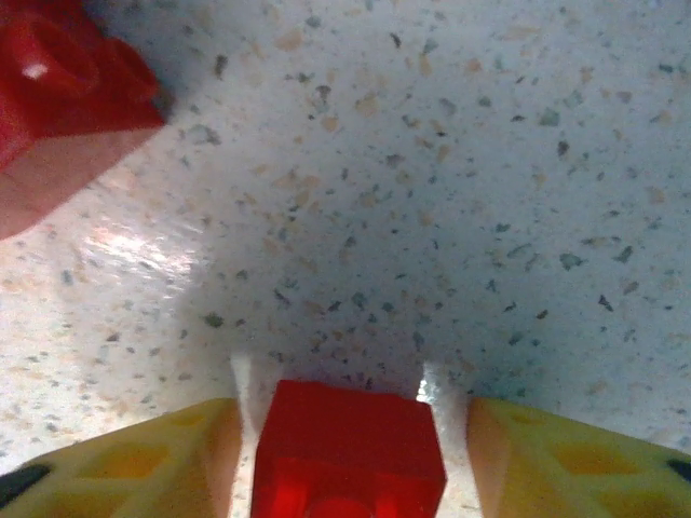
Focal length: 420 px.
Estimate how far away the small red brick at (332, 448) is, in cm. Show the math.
Real size ≈ 3.1 cm
Edge pixels: (257, 448), (439, 448)
Size in pixels = 439 - 257 = 182 px
Depth = focal length * real size / size in pixels = 420 * 3.1 / 182 = 7.2 cm
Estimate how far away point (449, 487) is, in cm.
9.8
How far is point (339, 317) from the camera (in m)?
0.084
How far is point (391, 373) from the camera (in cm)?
8.8
